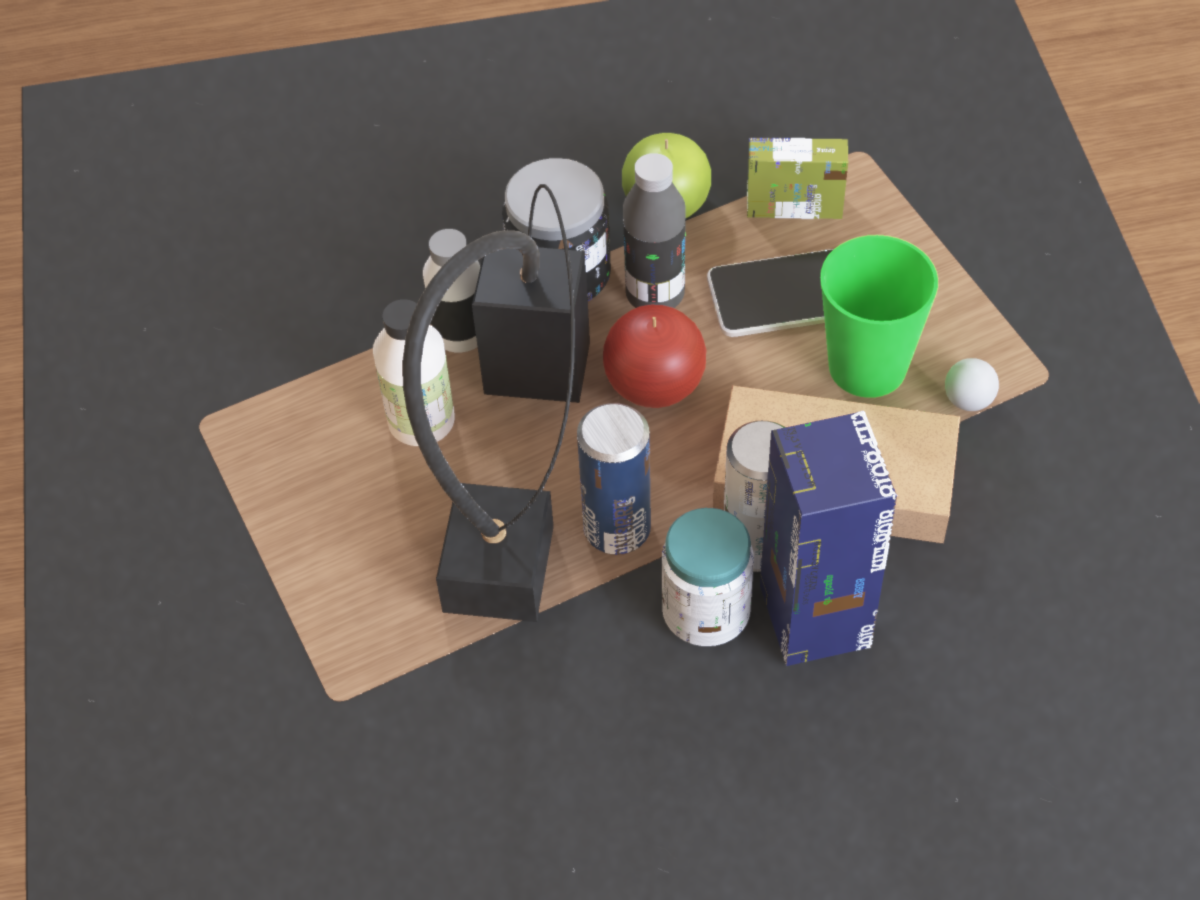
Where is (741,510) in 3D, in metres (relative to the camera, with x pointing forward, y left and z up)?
(1.401, -0.104, -0.045)

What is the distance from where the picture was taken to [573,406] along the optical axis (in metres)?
1.566

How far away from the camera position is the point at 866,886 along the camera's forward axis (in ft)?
4.327

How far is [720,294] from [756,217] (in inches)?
3.96

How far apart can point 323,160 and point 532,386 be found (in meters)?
0.343

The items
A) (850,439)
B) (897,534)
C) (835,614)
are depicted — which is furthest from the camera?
(897,534)

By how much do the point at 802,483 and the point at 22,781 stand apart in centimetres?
146.7

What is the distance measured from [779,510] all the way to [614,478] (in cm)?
13.4

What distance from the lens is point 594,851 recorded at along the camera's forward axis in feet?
4.397

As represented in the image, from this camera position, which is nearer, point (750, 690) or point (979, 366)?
point (750, 690)

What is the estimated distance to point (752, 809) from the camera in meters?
1.355

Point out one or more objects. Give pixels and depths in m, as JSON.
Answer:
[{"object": "ball", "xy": [971, 384], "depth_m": 1.518}, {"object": "can", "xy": [615, 478], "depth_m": 1.391}]

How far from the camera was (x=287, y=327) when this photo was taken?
1.625 meters

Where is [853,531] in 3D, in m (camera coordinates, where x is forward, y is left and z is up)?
(1.285, -0.171, -0.055)

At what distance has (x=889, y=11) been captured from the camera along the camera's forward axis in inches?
72.02

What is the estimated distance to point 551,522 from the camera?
1479 millimetres

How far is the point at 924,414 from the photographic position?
1.501 m

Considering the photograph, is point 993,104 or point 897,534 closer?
point 897,534
